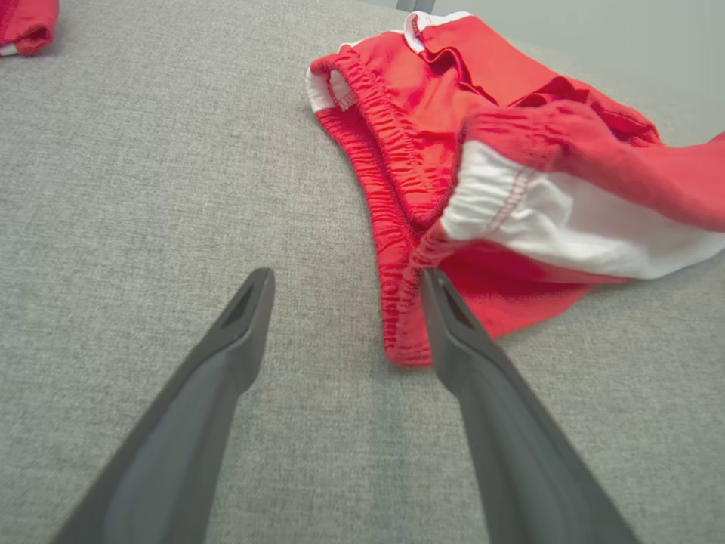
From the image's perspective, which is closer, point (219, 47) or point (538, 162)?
point (538, 162)

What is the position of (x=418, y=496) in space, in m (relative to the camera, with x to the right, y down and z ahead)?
(0.018, 0.071, 0.118)

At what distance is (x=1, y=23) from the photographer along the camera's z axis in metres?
0.16

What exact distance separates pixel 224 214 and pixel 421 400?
0.339 ft

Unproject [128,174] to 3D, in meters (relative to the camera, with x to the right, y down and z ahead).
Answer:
(-0.096, -0.041, 0.144)

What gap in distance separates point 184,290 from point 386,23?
11.45 inches

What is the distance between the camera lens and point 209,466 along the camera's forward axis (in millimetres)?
67

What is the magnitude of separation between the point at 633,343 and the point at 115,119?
9.94 inches

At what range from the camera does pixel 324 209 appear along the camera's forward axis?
159 mm

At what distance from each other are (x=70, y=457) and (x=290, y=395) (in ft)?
0.21

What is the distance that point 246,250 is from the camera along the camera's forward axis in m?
0.14

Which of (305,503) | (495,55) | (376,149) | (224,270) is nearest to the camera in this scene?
(305,503)

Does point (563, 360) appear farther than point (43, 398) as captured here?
Yes

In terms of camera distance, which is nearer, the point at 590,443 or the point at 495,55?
the point at 590,443

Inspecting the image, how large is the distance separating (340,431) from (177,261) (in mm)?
83

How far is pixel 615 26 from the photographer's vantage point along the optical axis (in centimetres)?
69.4

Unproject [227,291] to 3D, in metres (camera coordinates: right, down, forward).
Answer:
(-0.048, 0.007, 0.130)

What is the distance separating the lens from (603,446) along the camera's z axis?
5.55 inches

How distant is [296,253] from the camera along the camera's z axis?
0.474 ft

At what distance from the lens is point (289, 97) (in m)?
0.20

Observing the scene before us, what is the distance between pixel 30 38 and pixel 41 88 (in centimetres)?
3.6

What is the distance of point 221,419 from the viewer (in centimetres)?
7.1

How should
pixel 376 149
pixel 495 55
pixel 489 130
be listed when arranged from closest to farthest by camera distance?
pixel 489 130, pixel 376 149, pixel 495 55
